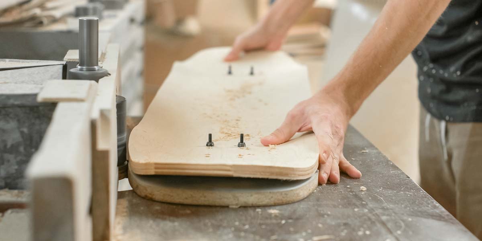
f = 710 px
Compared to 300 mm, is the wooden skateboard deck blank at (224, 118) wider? no
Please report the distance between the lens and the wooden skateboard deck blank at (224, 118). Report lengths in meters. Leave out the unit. 1.096
